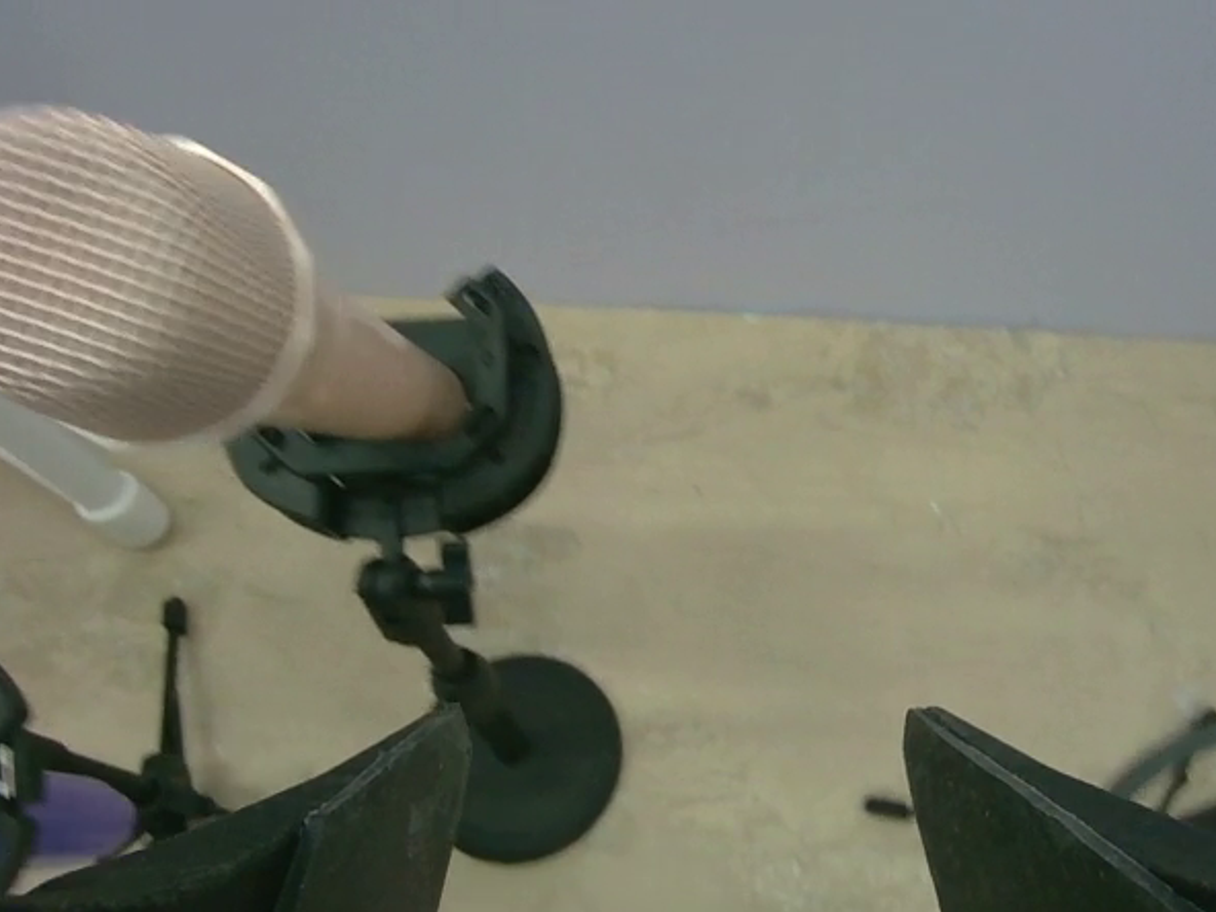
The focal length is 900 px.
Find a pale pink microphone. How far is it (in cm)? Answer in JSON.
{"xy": [99, 268], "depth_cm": 11.6}
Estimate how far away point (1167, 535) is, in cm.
53.6
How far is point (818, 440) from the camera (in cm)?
57.2
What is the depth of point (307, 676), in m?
0.503
